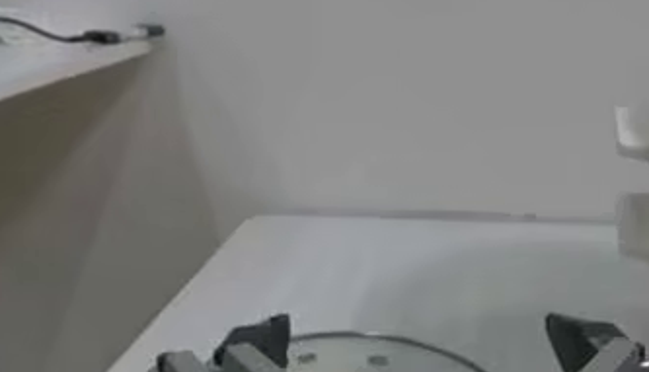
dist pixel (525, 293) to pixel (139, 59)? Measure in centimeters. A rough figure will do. 49 centimeters
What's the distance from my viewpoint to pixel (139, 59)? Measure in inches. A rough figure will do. 29 inches
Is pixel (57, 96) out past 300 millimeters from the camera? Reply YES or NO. YES
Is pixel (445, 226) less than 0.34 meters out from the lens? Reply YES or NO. NO
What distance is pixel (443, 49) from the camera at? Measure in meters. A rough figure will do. 0.65 meters
